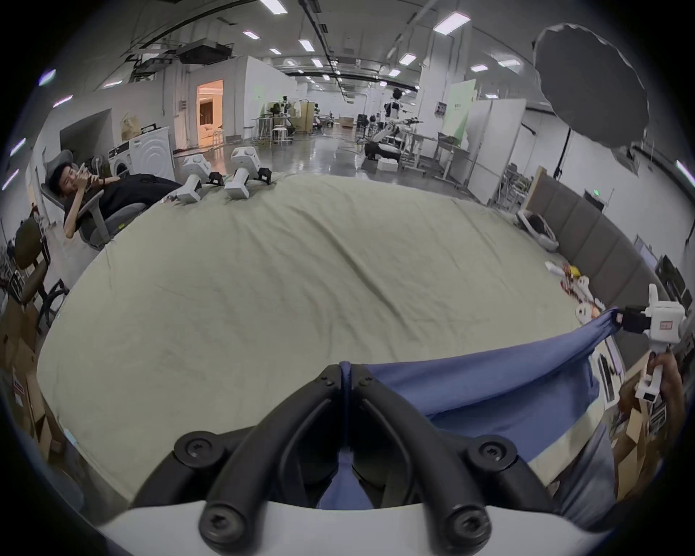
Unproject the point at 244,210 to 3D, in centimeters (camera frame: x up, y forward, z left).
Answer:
(20.8, 54.8, 30.9)

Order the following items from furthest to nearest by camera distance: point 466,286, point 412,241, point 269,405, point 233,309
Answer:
point 412,241
point 466,286
point 233,309
point 269,405

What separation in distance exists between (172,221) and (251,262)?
1.326 ft

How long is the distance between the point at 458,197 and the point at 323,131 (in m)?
5.303

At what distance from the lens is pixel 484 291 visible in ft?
1.350

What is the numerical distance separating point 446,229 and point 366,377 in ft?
2.122

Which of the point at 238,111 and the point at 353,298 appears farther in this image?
the point at 238,111

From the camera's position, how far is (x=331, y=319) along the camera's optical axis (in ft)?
1.022

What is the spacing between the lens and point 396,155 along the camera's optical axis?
335.3 centimetres

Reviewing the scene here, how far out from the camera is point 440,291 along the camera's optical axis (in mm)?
390

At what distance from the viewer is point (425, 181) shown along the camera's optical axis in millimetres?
3043

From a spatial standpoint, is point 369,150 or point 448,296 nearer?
point 448,296

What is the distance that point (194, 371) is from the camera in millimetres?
212

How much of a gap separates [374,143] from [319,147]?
1.545 meters

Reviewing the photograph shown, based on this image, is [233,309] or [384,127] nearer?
[233,309]

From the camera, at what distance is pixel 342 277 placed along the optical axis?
0.383m

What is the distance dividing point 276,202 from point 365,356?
548 mm

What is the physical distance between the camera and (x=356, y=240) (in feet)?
1.595

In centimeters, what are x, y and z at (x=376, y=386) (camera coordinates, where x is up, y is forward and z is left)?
(-4.8, 8.3, -1.3)

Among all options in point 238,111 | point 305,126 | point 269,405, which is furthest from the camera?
point 305,126

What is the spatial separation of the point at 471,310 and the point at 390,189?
0.657m

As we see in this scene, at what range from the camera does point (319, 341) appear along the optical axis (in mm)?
281

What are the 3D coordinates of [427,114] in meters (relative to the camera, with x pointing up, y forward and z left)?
(4.351, 4.038, -2.113)
